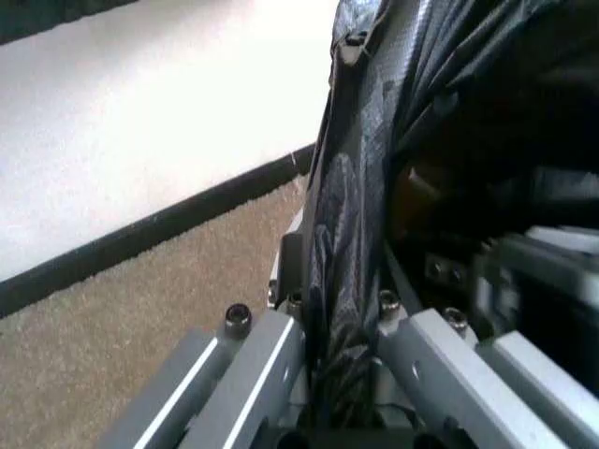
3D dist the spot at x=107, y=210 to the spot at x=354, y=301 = 42 cm
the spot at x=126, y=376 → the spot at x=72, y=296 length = 13 cm
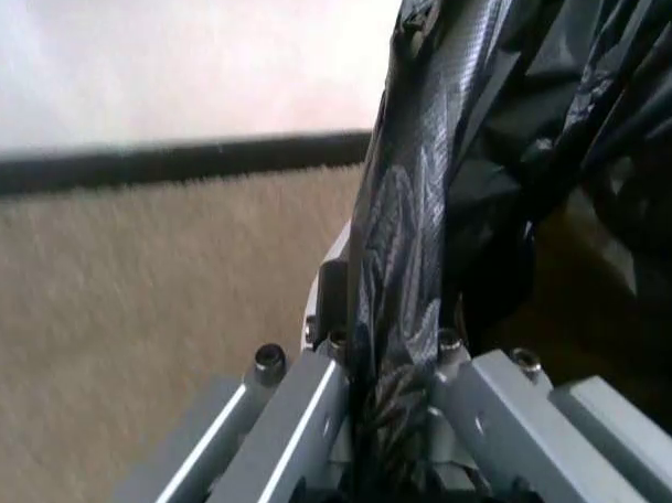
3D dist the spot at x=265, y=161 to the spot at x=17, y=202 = 28 cm
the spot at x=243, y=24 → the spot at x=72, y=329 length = 29 cm
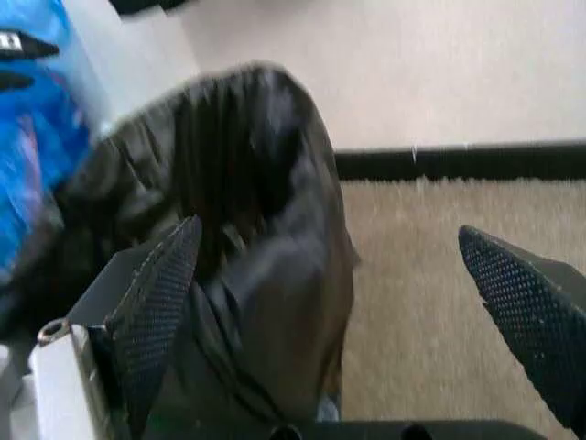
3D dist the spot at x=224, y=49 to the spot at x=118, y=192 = 29 cm
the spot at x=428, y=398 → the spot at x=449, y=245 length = 18 cm
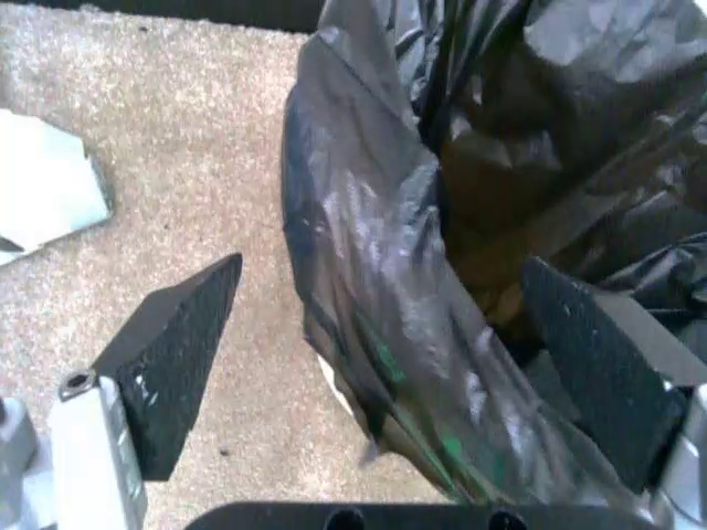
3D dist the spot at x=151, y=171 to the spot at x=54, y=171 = 9 cm
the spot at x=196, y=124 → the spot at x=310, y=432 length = 29 cm
